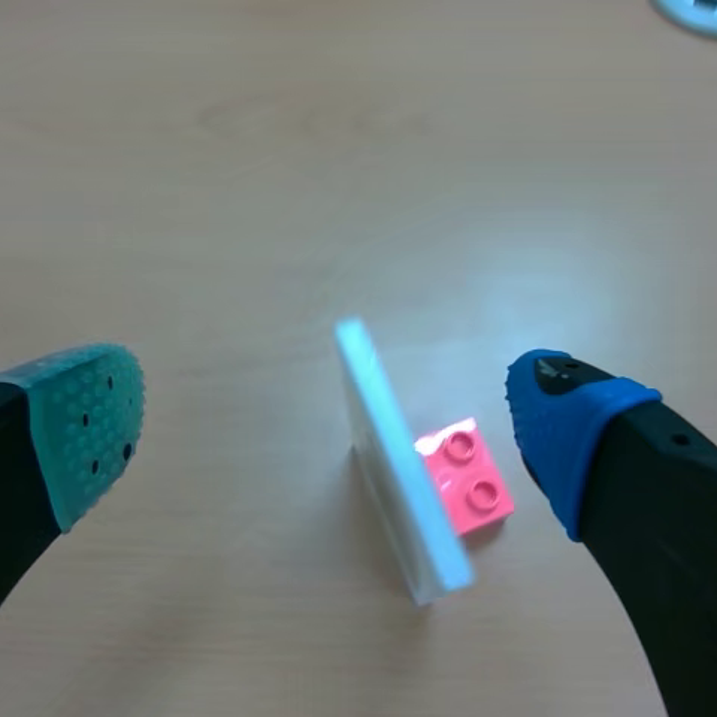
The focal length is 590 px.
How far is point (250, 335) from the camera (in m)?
0.233
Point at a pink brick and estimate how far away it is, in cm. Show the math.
Position in the image: (471, 480)
Edges: (443, 429), (488, 524)
Span in the image = sqrt((488 - 443)^2 + (524 - 429)^2) = 105 px
Actual span: about 3.5 cm
Depth = focal length * actual span / span in the image = 590 * 3.5 / 105 = 19.7 cm
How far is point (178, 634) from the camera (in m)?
0.189
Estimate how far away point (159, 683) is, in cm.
18.3
